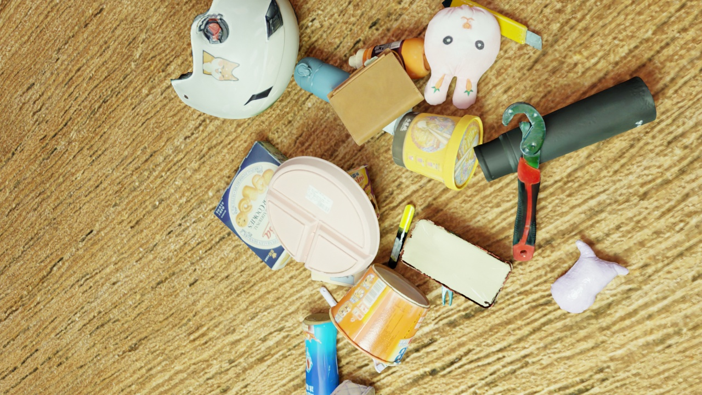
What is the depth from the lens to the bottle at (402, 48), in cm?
86.0
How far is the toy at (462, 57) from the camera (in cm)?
80.2
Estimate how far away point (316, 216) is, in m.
0.843
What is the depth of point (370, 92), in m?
0.803
